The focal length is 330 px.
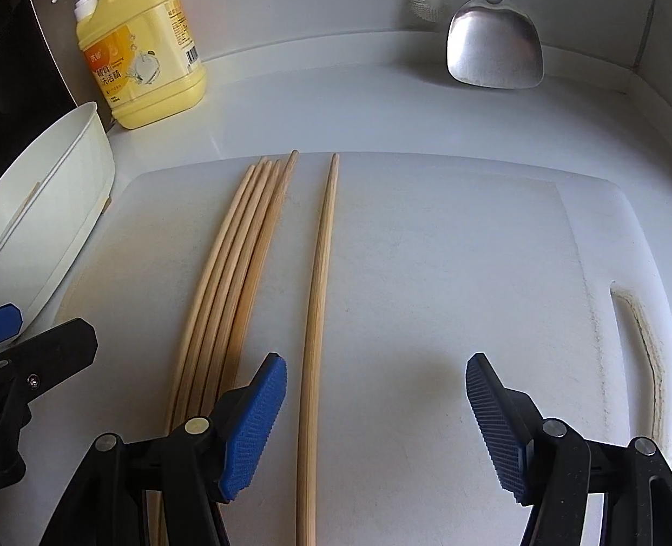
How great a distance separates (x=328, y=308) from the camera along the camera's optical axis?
14.7 centimetres

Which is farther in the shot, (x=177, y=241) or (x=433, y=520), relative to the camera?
(x=177, y=241)

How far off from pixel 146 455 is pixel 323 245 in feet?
0.40

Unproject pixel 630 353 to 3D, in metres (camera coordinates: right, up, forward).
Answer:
(0.137, -0.038, 0.108)

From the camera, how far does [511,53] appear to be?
22.6 cm

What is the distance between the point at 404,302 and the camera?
14.2cm

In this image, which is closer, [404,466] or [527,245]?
[404,466]

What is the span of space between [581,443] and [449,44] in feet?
1.03

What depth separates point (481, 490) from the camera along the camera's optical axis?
0.308 ft

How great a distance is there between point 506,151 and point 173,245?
9.18 inches

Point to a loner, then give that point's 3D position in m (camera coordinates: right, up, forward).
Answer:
(315, 324), at (-0.009, -0.022, 0.143)

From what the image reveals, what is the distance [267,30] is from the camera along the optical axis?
1.047ft

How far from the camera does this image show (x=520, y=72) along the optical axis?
0.23 m

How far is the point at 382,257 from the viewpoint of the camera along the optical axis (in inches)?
6.21

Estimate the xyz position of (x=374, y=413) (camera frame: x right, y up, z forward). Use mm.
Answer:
(14, -53, 119)

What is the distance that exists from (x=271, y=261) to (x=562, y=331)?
5.66 inches

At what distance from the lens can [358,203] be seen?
181 mm

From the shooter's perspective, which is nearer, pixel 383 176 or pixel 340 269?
pixel 340 269
